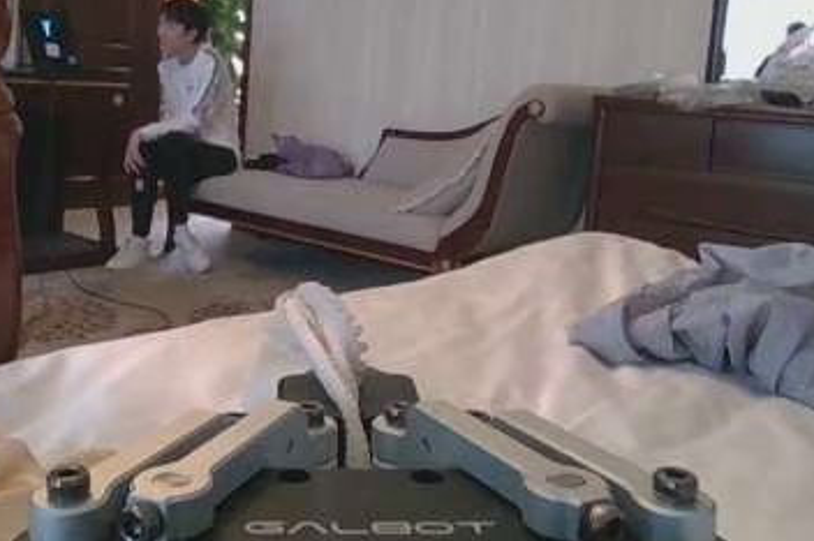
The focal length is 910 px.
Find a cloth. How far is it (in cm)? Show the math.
Pixel: (200, 105)
Endpoints: (191, 133), (207, 45)
Size in the image = √((207 − 191)² + (133 − 45)²) = 89 px
Actual size ≈ 40.0 cm
Depth = focal length × actual size / size in the image = 910 × 40.0 / 89 = 409.0 cm
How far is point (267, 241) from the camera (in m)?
4.652
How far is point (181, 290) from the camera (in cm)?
360.4
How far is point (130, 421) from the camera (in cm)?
71.9
